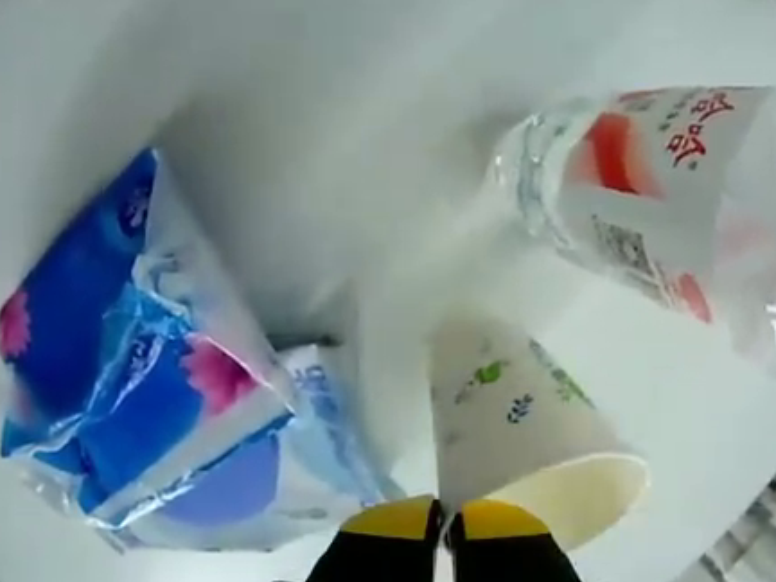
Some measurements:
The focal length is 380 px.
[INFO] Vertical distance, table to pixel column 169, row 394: 0.04 metres
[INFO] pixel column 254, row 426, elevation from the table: 0.04 metres
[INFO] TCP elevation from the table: 0.06 metres
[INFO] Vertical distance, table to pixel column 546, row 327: 0.00 metres
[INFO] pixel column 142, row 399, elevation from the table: 0.04 metres
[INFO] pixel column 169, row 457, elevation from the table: 0.04 metres
